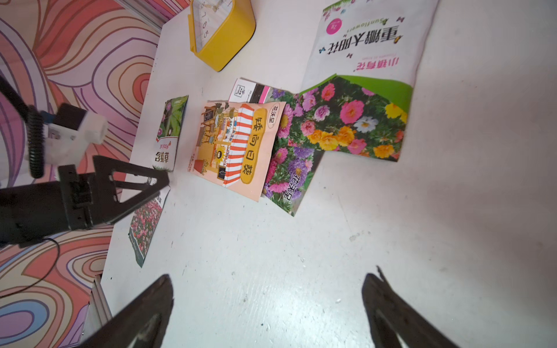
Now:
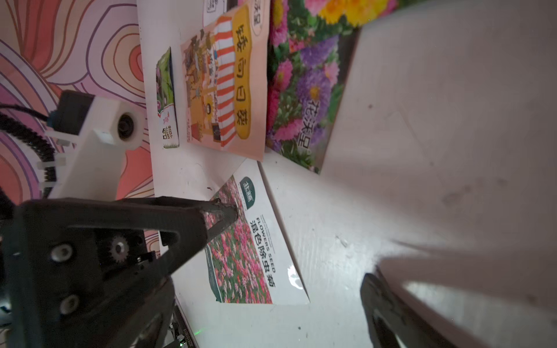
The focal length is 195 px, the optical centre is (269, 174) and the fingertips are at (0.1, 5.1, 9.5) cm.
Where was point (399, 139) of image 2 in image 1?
[335, 207]
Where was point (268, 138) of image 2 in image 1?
[264, 187]
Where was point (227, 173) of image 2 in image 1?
[223, 204]
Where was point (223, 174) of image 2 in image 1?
[219, 203]
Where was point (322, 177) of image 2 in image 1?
[295, 219]
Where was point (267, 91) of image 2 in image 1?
[270, 160]
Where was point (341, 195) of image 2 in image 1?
[304, 230]
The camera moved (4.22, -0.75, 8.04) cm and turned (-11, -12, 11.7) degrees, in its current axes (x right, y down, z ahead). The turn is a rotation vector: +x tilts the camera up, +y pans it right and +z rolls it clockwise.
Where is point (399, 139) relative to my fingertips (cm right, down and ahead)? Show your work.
Same point in image 1: (335, 207)
Lens distortion: small
Without the rotation = (335, 207) rotated by (11, 12, -11.7) degrees = (386, 151)
Disparity in x = 386 - 399 = -13 px
Pixels from centre = 386 - 269 = 117 px
Depth = (focal length * move right - pixels from centre * move ahead) / disparity = (195 * 4.22 - 117 * 8.04) / (-13) = (822.9 - 940.68) / (-13) = -117.78 / (-13) = 9.1 cm
Right of the camera = (x - centre x) * depth / focal length = (399 - 269) * 9.1 / 195 = 6.1 cm
Down from the camera = (y - centre y) * depth / focal length = (139 - 174) * 9.1 / 195 = -1.6 cm
Offset = (right, down, depth) - fingertips = (6.1, -1.6, 9.1) - (0.1, 5.1, 9.5) = (6.0, -6.7, -0.4) cm
Between the fingers? no
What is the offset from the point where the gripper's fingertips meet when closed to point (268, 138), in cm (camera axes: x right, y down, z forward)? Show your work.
Same point in image 1: (264, 187)
Lens distortion: small
Without the rotation = (264, 187) rotated by (11, 12, -11.7) degrees = (304, 146)
Disparity in x = 304 - 268 = 36 px
Pixels from centre = 304 - 269 = 35 px
Depth = (focal length * move right - pixels from centre * move ahead) / disparity = (195 * 4.22 - 35 * 8.04) / 36 = (822.9 - 281.4) / 36 = 541.5 / 36 = 15.0 cm
Right of the camera: about -0.1 cm
Down from the camera: about -2.6 cm
Offset = (right, down, depth) - fingertips = (-0.1, -2.6, 15.0) - (0.1, 5.1, 9.5) = (-0.2, -7.7, 5.5) cm
Between the fingers? no
